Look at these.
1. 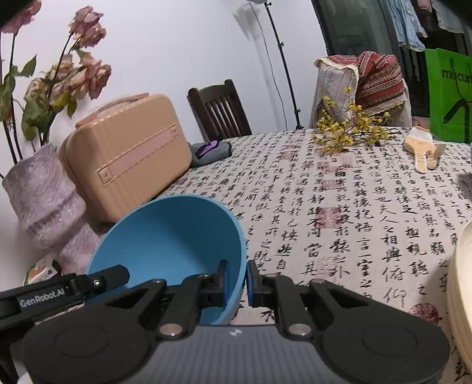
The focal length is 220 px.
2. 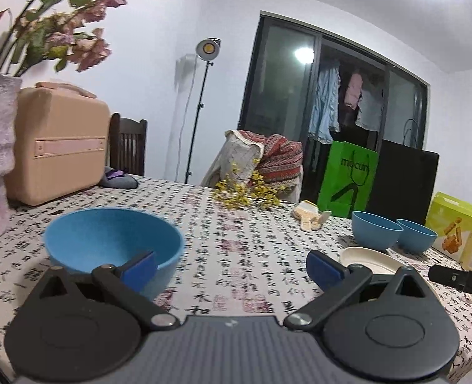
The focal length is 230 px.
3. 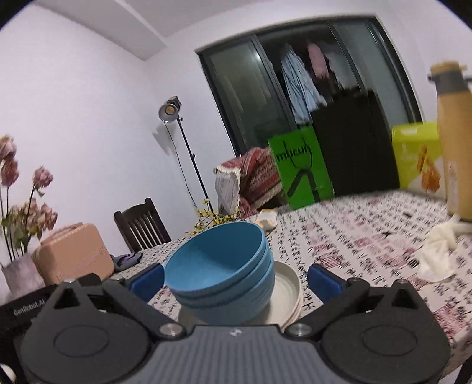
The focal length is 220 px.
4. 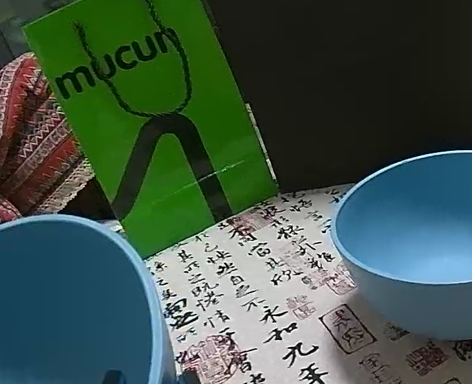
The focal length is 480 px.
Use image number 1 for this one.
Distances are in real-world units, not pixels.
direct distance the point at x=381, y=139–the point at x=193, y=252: 0.57 m
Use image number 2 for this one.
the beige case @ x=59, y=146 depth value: 0.38 m
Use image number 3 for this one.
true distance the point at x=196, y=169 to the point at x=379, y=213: 1.80 m
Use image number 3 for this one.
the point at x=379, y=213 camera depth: 0.48 m
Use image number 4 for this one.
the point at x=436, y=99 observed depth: 0.43 m
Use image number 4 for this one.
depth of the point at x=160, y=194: 0.50 m
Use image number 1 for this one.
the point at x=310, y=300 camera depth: 0.08 m
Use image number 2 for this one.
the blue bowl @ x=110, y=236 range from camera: 0.27 m
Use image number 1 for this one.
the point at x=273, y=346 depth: 0.05 m
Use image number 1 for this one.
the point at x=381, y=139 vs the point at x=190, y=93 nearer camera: the point at x=381, y=139
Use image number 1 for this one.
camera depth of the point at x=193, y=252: 0.21 m
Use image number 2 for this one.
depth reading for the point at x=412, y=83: 2.15 m
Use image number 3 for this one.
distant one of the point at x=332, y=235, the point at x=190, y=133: the point at x=190, y=133
